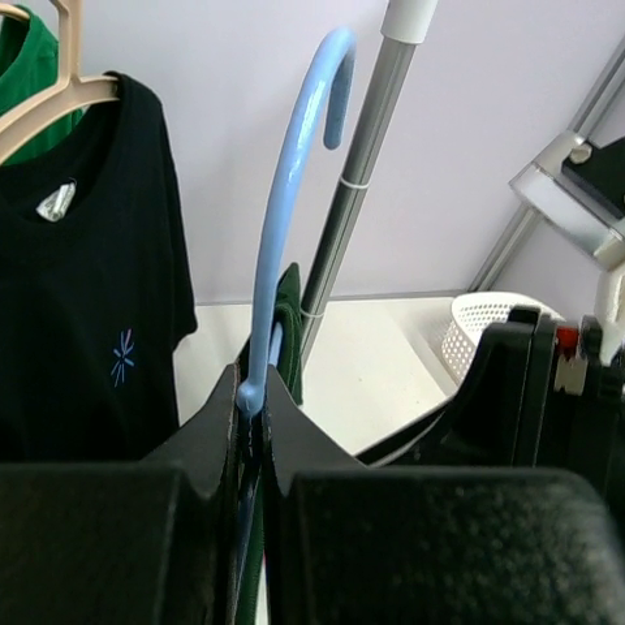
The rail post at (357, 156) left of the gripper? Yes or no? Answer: no
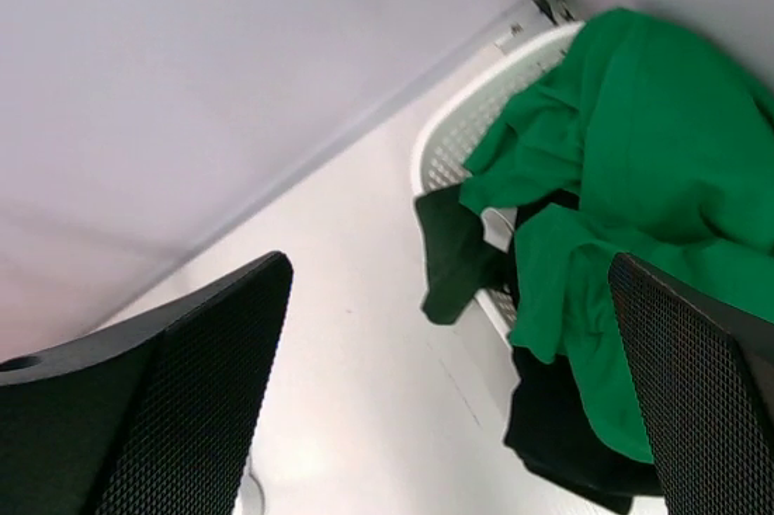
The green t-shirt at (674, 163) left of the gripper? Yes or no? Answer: no
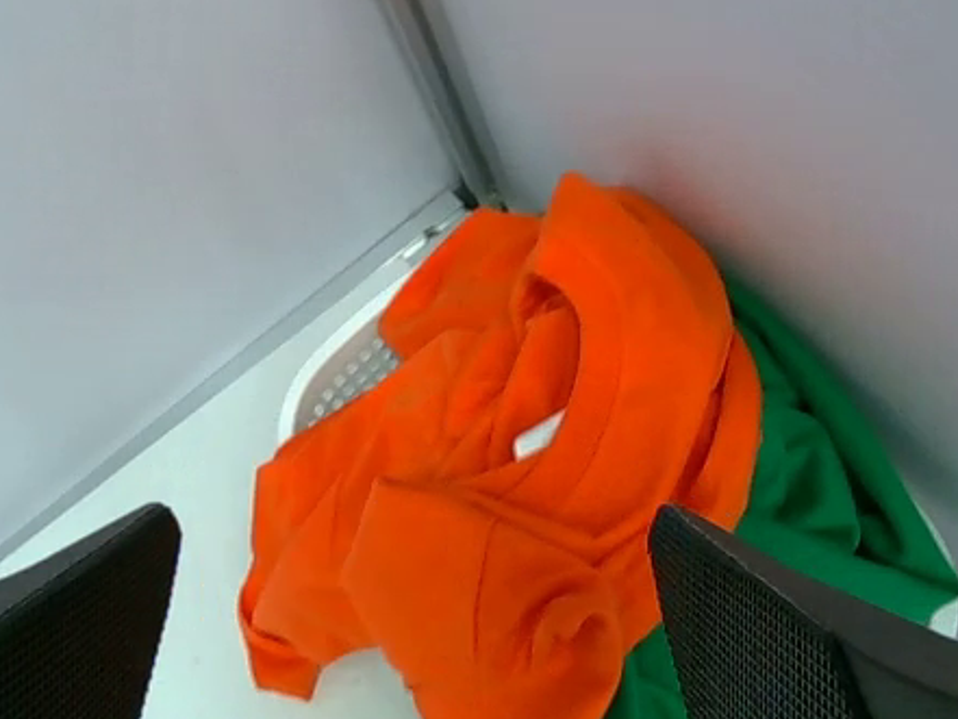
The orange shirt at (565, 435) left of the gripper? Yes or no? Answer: no
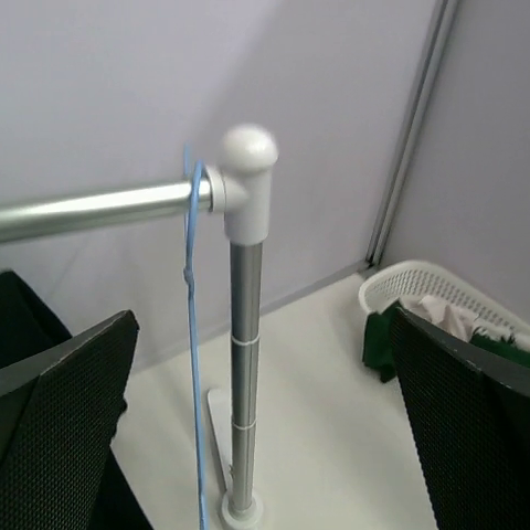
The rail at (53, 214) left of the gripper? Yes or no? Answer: yes
